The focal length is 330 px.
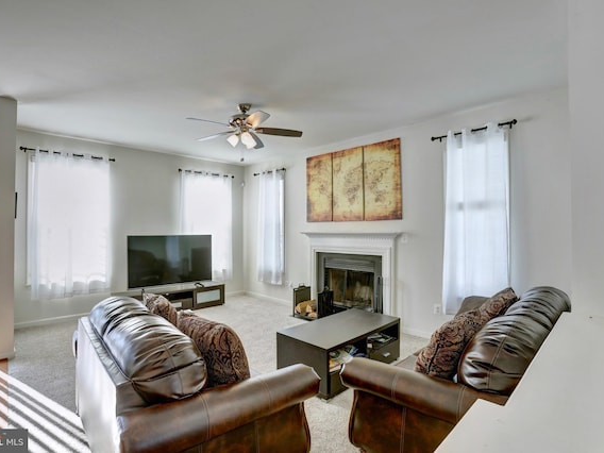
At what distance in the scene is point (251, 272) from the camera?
6599 millimetres

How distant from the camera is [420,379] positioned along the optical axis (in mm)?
1503

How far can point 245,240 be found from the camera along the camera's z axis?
673 centimetres

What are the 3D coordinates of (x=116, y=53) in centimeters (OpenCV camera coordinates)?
(-141, -131, 244)

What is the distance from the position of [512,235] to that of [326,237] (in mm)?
2450

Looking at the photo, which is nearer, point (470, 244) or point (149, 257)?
point (470, 244)

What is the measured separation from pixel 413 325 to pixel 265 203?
3.34 meters

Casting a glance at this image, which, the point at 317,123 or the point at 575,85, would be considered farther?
the point at 317,123

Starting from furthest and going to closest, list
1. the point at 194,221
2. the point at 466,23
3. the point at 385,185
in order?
the point at 194,221
the point at 385,185
the point at 466,23

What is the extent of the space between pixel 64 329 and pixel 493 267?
5249mm

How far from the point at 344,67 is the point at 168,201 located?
403 centimetres

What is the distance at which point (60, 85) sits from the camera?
298 cm

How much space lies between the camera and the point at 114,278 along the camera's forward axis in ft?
16.3

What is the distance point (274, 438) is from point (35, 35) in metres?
2.92

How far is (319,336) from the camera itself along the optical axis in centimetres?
281

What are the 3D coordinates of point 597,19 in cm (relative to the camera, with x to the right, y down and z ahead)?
(144, -101, 163)

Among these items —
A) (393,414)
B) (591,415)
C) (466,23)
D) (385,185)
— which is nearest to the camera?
(591,415)

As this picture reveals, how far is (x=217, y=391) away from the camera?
4.19 ft

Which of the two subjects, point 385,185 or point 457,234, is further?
point 385,185

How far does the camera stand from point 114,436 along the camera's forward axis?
3.61ft

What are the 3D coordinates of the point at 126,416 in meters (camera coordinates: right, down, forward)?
(-0.59, 0.64, 1.08)

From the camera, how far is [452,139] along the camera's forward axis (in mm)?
3792

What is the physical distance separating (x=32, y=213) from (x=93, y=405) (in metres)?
3.71
